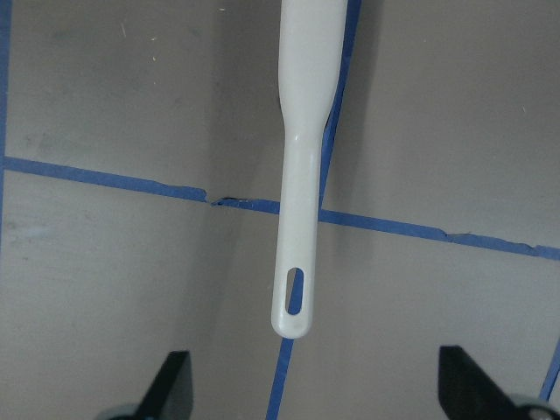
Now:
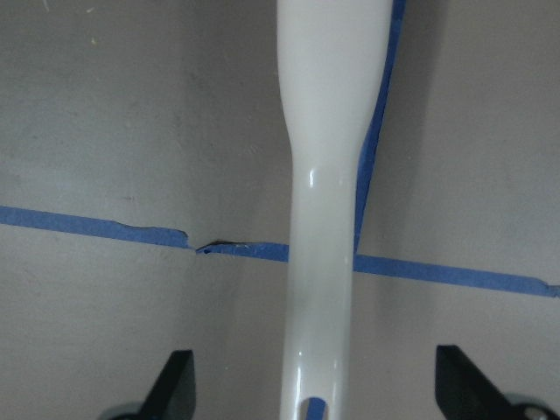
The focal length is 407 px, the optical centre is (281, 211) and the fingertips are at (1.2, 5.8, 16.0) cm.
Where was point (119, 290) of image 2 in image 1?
[155, 233]
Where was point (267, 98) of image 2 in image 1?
[266, 101]
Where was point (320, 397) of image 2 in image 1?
[300, 269]
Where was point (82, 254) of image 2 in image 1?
[130, 205]
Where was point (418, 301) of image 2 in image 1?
[362, 244]
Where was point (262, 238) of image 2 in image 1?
[258, 196]
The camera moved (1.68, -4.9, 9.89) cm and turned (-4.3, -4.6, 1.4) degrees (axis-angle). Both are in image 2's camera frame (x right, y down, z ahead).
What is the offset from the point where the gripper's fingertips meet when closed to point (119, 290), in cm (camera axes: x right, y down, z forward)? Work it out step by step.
Match in image 1: (155, 233)
Lens distortion: small
With the camera's turn undone = (155, 233) rotated by (4.3, 4.6, -1.4) degrees = (190, 205)
Disparity in y = 205 − 290 = -85 px
Pixels from centre = 205 − 211 = -6 px
Depth = (focal length × move down − pixels from centre × move ahead) / disparity = (407 × (-4.9) − (-6) × 9.89) / (-85) = (-1994.3 − (-59.34)) / (-85) = -1934.96 / (-85) = 22.8 cm
Right of the camera = (x − centre x) × depth / focal length = (119 − 281) × 22.8 / 407 = -9.1 cm
Down from the camera = (y − centre y) × depth / focal length = (290 − 211) × 22.8 / 407 = 4.4 cm
Offset = (right, down, depth) − fingertips = (-9.1, 4.4, 22.8) − (1.2, 5.8, 16.0) = (-10.3, -1.4, 6.8) cm
Between the fingers? no
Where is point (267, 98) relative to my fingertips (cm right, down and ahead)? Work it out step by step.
Match in image 1: (266, 101)
Lens distortion: small
With the camera's turn undone = (266, 101) rotated by (4.3, 4.6, -1.4) degrees = (296, 67)
Disparity in y = 67 − 98 = -31 px
Pixels from centre = 67 − 211 = -144 px
Depth = (focal length × move down − pixels from centre × move ahead) / disparity = (407 × (-4.9) − (-144) × 9.89) / (-31) = (-1994.3 − (-1424.16)) / (-31) = -570.14 / (-31) = 18.4 cm
Right of the camera = (x − centre x) × depth / focal length = (267 − 281) × 18.4 / 407 = -0.6 cm
Down from the camera = (y − centre y) × depth / focal length = (98 − 211) × 18.4 / 407 = -5.1 cm
Offset = (right, down, depth) − fingertips = (-0.6, -5.1, 18.4) − (1.2, 5.8, 16.0) = (-1.8, -10.9, 2.4) cm
Between the fingers? no
